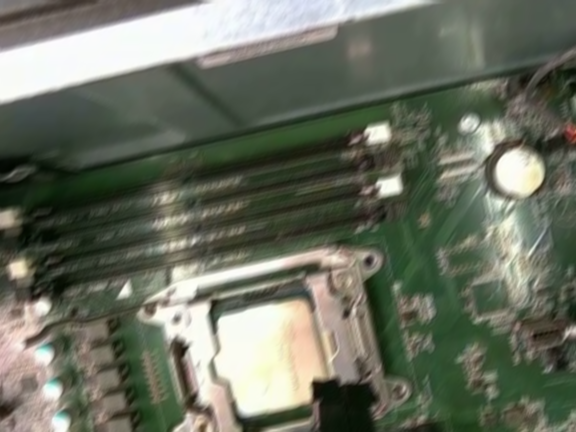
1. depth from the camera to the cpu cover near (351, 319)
~21.3 cm
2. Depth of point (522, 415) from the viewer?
~21.7 cm
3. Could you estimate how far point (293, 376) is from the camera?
~21.3 cm
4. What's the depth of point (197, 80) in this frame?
~12.6 cm
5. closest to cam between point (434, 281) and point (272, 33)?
Point (272, 33)
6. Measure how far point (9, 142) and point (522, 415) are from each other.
~21.9 cm
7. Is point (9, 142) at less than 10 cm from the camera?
Nope
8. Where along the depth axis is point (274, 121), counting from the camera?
~20.6 cm
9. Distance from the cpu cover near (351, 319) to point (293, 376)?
~3.3 cm
